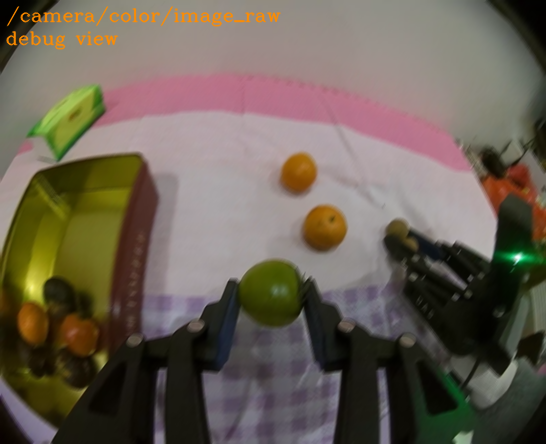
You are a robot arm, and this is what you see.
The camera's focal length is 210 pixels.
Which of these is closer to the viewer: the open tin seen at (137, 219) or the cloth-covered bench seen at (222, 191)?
the open tin
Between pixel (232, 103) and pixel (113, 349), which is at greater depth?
pixel (232, 103)
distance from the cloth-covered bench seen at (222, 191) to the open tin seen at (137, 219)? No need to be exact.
87 millimetres
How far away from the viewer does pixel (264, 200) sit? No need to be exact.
199 millimetres
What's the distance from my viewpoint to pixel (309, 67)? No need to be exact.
317 millimetres
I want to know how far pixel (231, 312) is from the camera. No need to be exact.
90 millimetres
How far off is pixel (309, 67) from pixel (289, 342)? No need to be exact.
446 millimetres
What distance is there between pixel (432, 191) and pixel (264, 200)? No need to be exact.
286 millimetres
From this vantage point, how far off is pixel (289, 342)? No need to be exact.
142 millimetres
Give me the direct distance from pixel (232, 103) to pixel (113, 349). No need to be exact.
330 millimetres
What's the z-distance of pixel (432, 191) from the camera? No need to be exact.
270 millimetres
